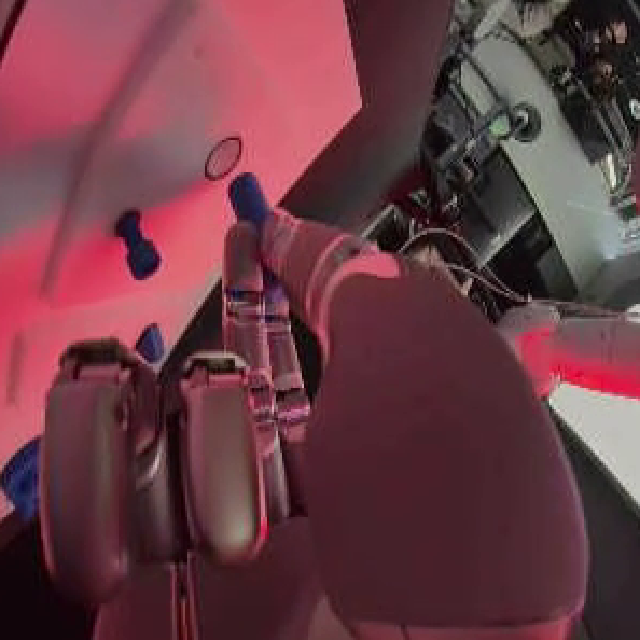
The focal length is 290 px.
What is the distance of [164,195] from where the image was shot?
0.117 metres

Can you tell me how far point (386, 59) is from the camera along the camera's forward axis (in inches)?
6.96

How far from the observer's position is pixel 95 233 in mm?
96

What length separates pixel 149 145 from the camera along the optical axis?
0.298ft

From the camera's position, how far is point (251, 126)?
13.3 centimetres

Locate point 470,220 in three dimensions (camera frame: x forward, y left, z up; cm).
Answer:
(130.1, -74.6, 40.7)

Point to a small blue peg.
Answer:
[246,201]

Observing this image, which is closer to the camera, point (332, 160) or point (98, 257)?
point (98, 257)

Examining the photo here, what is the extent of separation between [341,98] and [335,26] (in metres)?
0.060

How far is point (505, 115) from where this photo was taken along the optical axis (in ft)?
3.708

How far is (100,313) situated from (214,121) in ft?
0.337

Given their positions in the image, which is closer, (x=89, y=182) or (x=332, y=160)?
(x=89, y=182)

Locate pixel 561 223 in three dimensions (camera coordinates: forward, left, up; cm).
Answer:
(223.1, -238.9, 82.2)

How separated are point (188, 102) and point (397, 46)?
0.161 m

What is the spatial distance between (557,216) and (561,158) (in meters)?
0.472

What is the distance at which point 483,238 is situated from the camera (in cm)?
129.6

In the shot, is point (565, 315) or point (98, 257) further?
point (565, 315)

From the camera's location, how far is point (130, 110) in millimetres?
75
